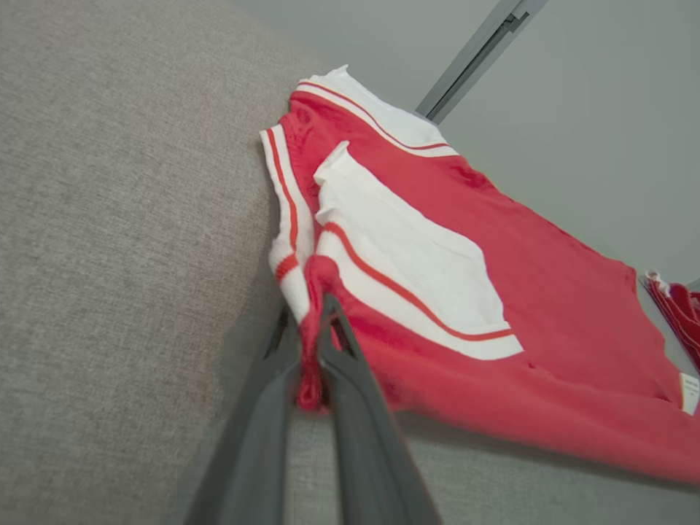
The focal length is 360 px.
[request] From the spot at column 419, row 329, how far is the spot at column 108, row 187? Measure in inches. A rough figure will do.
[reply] approximately 6 in
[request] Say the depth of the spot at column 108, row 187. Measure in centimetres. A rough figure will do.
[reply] approximately 14 cm
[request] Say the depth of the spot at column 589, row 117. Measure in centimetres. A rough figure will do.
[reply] approximately 76 cm
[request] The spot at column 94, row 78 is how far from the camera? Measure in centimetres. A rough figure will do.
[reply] approximately 17 cm
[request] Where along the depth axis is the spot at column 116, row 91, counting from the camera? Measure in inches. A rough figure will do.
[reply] approximately 7 in
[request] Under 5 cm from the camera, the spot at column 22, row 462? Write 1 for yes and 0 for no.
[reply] 0
